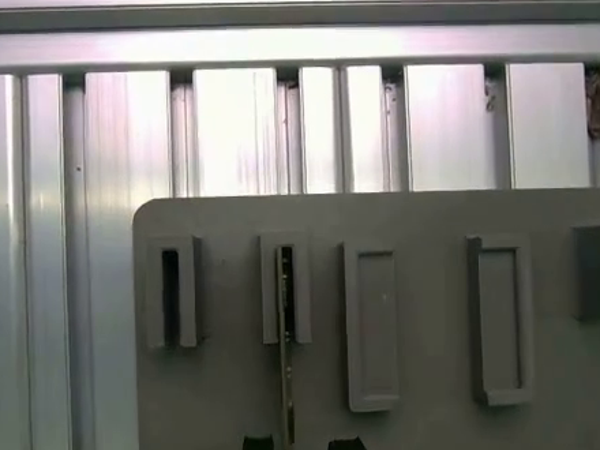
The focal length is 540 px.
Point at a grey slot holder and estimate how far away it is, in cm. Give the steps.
Location: (498, 259)
Edges: (497, 235), (505, 405)
Span in pixels = sqrt((505 - 497)^2 + (405 - 235)^2) = 170 px
Real span: about 5.8 cm
Depth = focal length * real span / span in pixels = 540 * 5.8 / 170 = 18.4 cm
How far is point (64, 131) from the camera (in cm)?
20.1
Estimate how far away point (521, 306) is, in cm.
18.5
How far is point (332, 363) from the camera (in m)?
0.191
